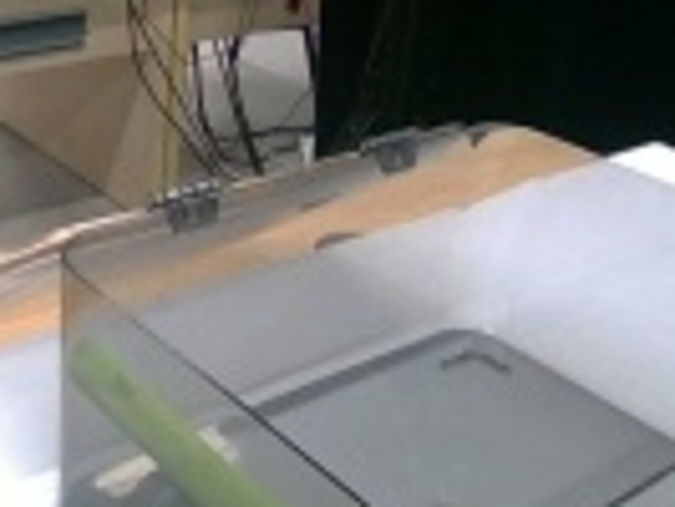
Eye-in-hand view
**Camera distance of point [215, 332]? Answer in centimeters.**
Around 41.6 centimeters.

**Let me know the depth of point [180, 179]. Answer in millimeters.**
Around 2052 millimeters.

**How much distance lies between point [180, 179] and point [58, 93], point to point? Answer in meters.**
Around 0.296 meters.

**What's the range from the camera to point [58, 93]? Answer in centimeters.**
Around 206.6 centimeters.

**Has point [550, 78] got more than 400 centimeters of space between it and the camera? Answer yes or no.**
No.

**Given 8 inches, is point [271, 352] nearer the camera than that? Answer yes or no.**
No.

